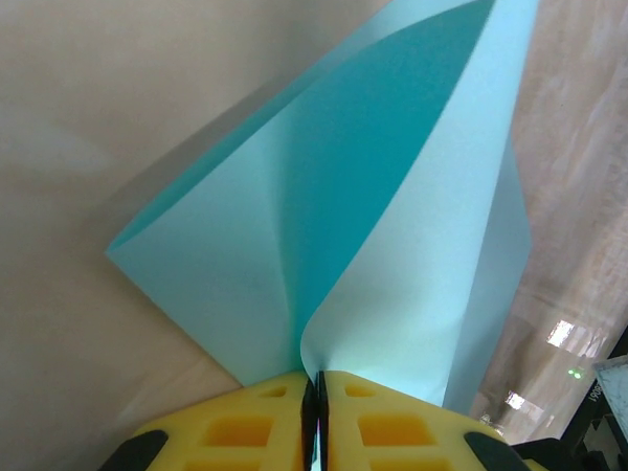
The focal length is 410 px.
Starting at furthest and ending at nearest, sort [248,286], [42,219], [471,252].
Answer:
1. [471,252]
2. [248,286]
3. [42,219]

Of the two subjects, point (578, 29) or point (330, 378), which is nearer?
point (330, 378)

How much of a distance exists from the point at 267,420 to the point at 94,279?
0.036 meters

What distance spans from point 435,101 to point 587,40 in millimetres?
103

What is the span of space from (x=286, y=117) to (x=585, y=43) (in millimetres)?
131

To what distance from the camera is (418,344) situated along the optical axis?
0.108 m

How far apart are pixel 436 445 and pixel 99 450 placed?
0.173ft

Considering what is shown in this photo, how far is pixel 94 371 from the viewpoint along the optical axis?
61 millimetres

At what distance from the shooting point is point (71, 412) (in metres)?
0.060

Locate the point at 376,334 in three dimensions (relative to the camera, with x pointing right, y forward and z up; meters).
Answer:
(0.015, 0.097, -0.023)

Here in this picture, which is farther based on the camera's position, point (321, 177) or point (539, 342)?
point (539, 342)

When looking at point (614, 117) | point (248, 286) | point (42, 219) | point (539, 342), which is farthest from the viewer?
point (539, 342)

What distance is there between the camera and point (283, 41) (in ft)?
0.214

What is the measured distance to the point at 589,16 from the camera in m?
0.136

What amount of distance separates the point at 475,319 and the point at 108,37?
13.7 centimetres

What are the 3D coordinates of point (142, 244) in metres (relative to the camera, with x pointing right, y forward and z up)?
(-0.025, 0.059, -0.001)

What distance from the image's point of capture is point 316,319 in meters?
0.084

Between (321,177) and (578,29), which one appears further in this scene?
(578,29)

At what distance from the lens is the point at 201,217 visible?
62mm

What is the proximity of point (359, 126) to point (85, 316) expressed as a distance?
53 mm

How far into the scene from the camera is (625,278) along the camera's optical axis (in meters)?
0.307

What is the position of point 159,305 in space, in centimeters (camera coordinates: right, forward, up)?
(-2.4, 6.3, -1.1)

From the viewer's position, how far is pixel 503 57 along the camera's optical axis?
82mm
